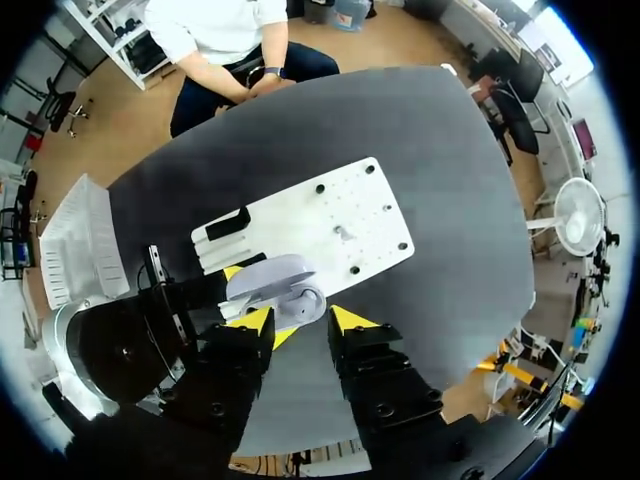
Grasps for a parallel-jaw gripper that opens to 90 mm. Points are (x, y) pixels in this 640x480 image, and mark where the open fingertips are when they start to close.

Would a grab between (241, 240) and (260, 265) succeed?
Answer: No

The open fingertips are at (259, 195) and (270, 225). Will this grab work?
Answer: No

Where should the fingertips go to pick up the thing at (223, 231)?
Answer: [[226, 212], [238, 240]]

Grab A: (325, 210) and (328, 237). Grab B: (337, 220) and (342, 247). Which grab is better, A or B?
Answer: B

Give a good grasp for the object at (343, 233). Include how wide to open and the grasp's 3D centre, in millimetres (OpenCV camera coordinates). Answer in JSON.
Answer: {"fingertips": [[332, 244], [348, 225]], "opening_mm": 33, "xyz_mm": [43, 2, 279]}

